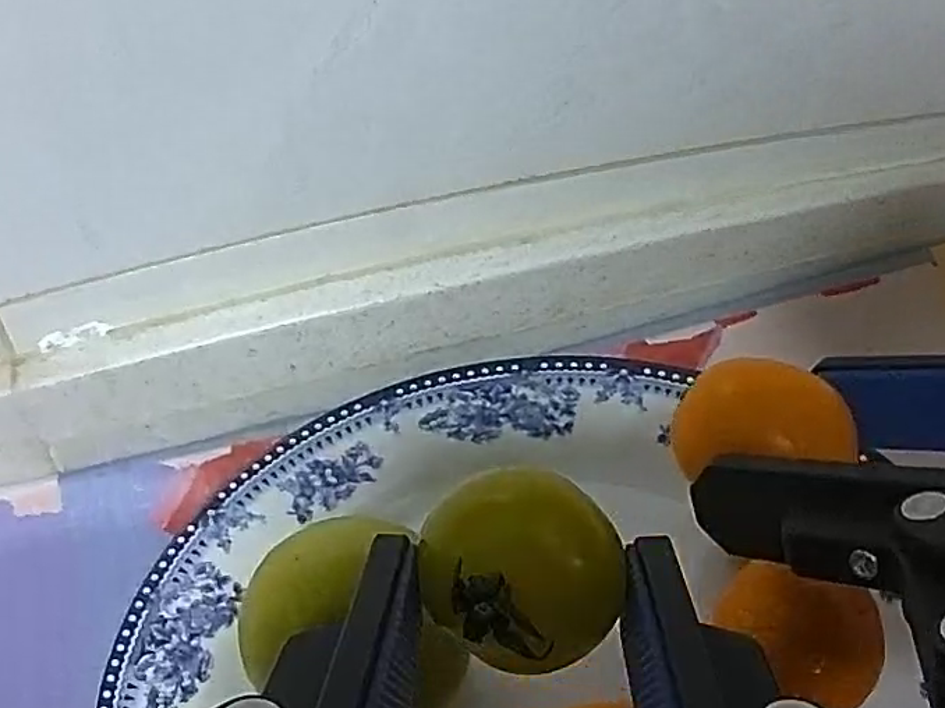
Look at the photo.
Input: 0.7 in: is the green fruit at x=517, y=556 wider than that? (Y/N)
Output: Y.
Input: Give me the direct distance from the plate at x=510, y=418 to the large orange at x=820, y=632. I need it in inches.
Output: 4.4
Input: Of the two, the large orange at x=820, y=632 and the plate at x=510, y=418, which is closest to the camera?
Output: large orange
